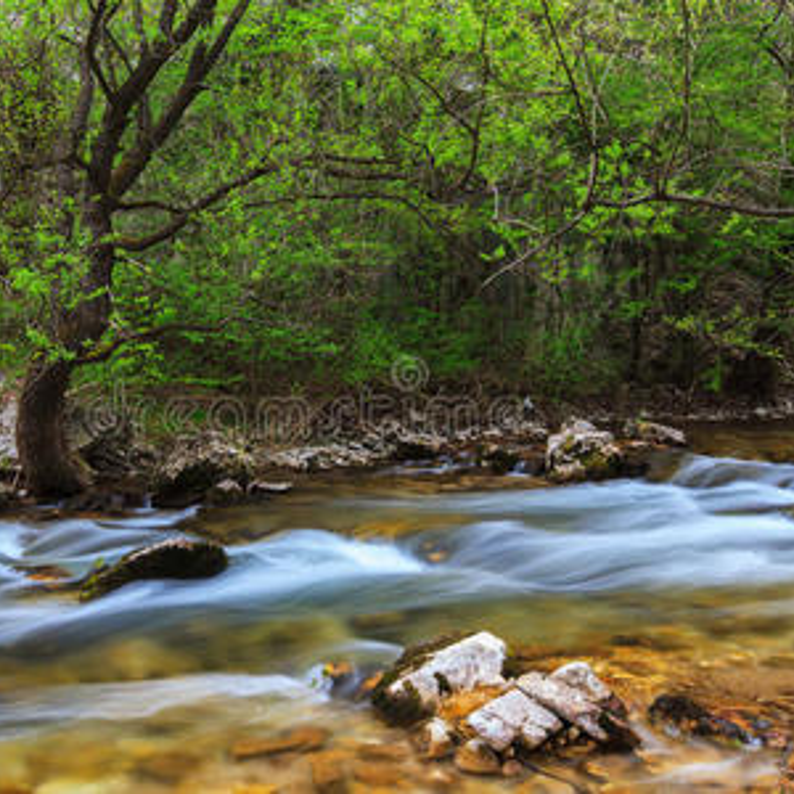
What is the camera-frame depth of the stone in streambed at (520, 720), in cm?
277.5
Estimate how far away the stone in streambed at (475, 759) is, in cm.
271.1
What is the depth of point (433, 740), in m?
2.854
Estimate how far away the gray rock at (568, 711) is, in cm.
285.5
